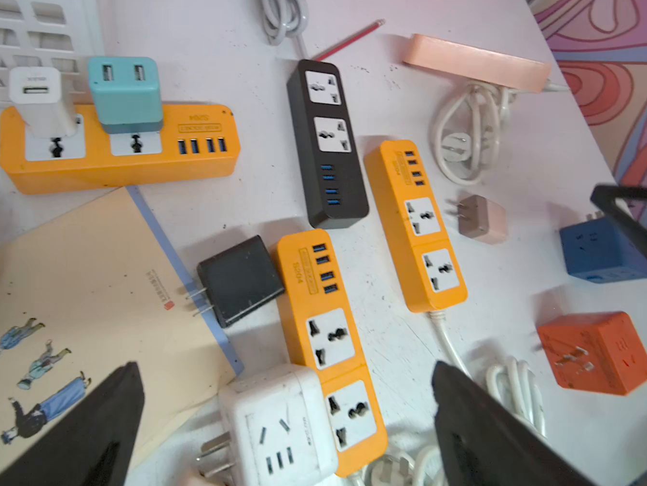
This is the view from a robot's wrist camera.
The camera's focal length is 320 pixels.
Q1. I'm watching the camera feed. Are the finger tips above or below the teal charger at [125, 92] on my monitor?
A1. below

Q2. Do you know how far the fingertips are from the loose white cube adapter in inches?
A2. 4.7 in

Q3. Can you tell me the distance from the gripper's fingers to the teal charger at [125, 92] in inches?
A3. 7.3 in

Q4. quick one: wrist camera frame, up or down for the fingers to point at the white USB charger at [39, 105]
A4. up

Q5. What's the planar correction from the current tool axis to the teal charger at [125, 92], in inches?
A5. 3.9 in to the left, then 2.1 in up

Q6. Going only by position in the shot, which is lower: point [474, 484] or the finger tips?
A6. point [474, 484]

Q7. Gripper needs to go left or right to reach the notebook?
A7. left

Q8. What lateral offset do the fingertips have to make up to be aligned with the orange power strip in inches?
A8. 4.6 in to the left

